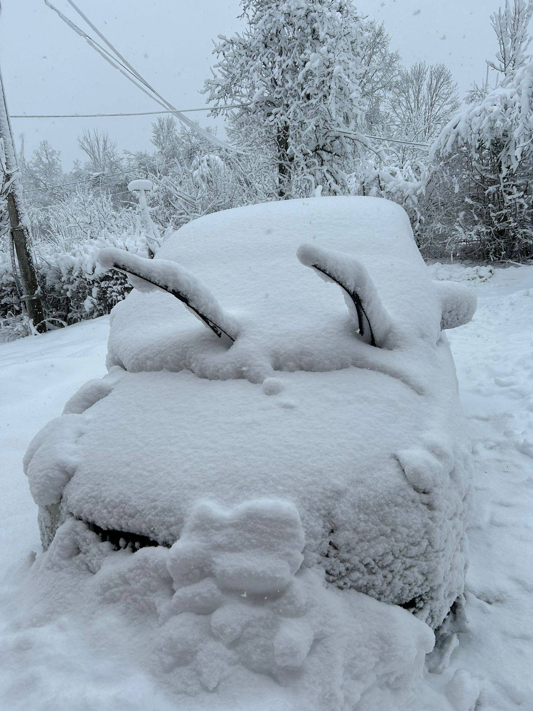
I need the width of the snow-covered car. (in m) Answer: The snow-covered car has a width of 2.01 meters.
